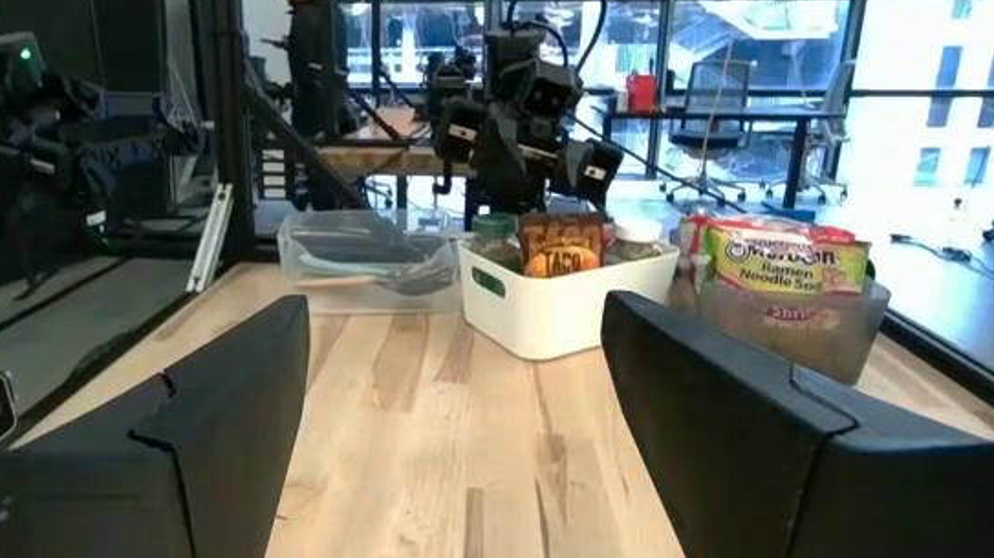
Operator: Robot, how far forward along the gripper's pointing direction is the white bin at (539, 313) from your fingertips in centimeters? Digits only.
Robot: 36.7
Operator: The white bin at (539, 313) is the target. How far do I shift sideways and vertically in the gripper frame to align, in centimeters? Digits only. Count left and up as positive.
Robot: (-10.0, -20.1)
